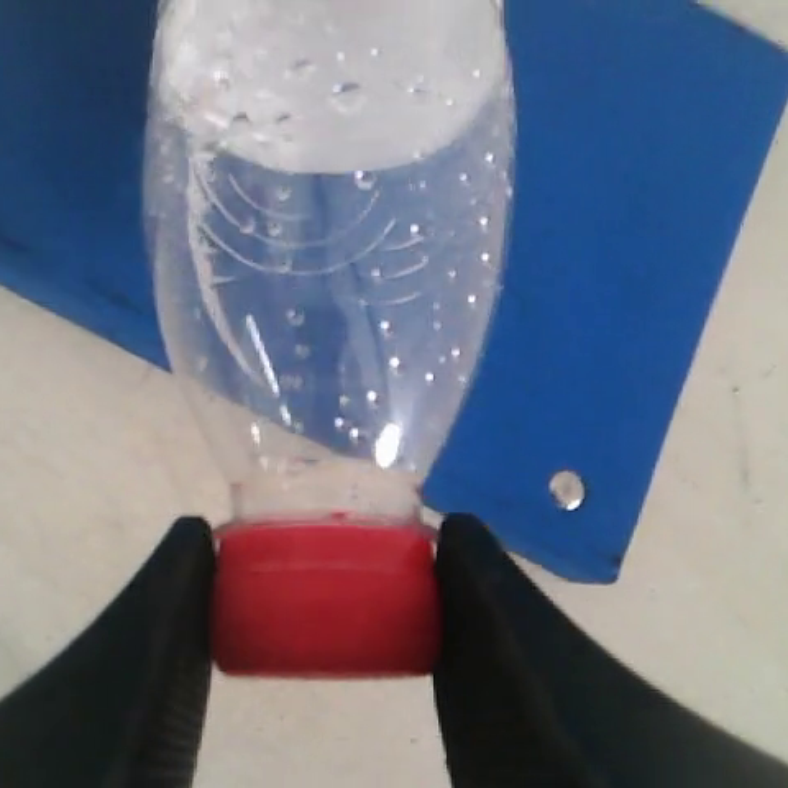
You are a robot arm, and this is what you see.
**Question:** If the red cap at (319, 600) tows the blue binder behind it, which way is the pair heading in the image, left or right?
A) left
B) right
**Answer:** A

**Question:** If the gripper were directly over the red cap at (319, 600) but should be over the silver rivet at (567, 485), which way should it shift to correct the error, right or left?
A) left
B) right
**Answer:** B

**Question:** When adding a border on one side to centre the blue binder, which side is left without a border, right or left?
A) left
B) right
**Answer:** A

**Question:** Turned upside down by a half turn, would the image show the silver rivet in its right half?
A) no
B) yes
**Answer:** A

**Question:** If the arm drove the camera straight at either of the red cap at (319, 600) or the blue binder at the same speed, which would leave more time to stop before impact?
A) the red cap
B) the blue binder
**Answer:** B

